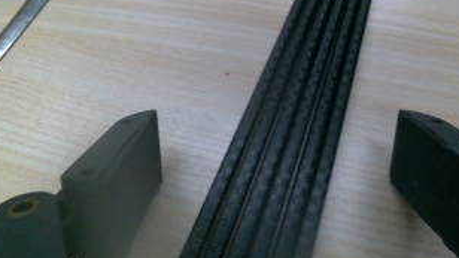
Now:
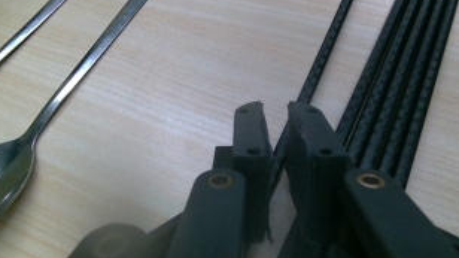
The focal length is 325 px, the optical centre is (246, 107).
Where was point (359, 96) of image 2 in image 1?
[271, 111]
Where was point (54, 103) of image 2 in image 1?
out of view
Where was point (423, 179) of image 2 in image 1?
[343, 198]
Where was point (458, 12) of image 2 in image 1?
[373, 9]
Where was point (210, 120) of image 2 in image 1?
hidden
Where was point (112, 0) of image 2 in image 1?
out of view
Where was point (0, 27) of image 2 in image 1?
out of view
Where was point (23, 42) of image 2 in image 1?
out of view
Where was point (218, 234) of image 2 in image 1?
on the gripper
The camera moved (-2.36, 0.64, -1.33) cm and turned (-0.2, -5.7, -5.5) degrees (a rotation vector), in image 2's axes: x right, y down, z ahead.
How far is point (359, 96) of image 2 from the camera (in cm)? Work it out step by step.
In image 1: (271, 111)
Lens distortion: small
Without the rotation = (271, 111) rotated by (0.2, 5.7, 5.5) degrees = (303, 114)
Parallax in x = 303 - 359 = -56 px
Pixels from centre = 303 - 246 = 57 px
Depth = (focal length × move right - pixels from centre × move ahead) / parallax = (325 × (-2.36) - 57 × (-1.33)) / (-56) = (-767 - (-75.81)) / (-56) = -691.19 / (-56) = 12.3 cm
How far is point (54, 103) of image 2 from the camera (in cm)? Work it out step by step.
In image 1: out of view, so can't triangulate
Depth ≈ 13.2 cm
